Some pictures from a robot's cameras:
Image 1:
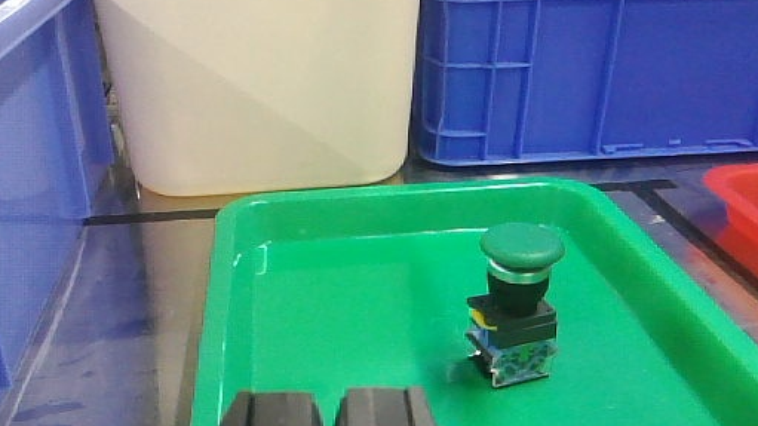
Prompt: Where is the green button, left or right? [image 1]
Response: Right.

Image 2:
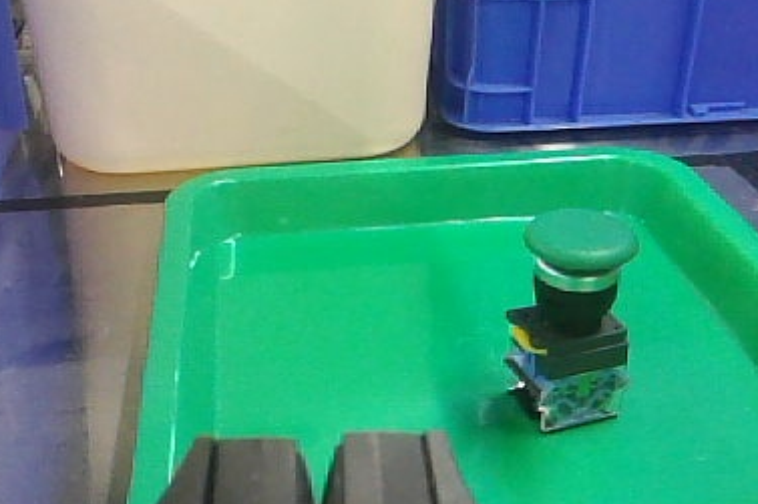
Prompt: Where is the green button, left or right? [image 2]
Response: Right.

